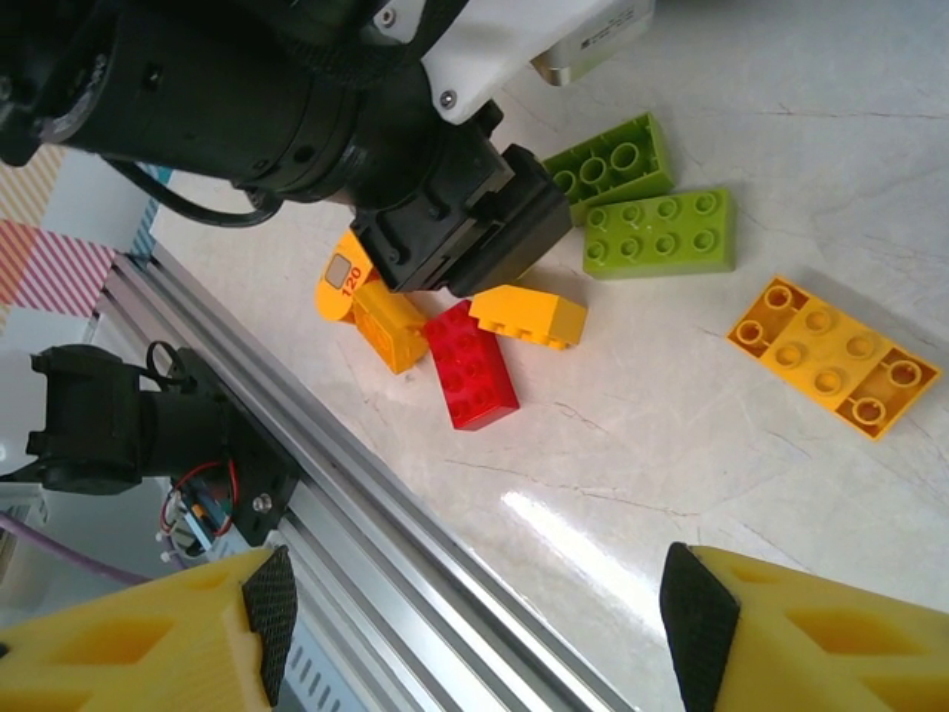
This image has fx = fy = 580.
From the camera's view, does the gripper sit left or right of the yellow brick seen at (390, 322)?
right

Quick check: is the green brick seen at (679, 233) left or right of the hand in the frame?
right

